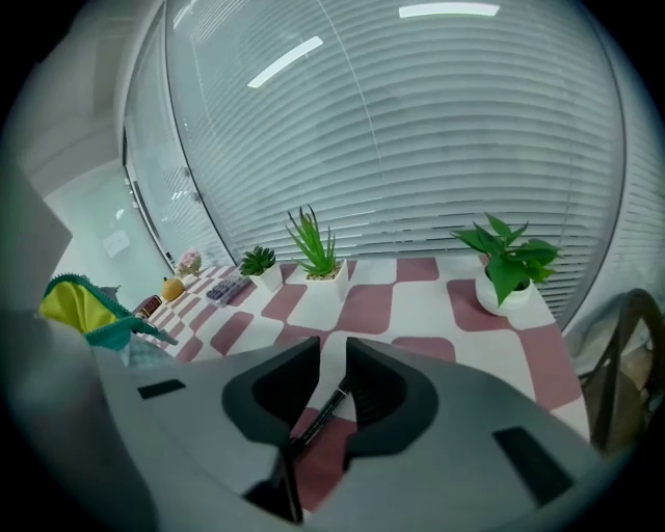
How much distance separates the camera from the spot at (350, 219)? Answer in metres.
0.302
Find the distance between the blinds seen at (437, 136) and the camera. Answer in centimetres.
16.6
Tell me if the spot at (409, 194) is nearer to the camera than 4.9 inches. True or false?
False.
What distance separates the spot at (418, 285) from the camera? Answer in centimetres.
19.8
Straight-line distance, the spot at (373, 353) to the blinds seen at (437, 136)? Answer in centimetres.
28.1
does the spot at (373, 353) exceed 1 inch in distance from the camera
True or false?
True.
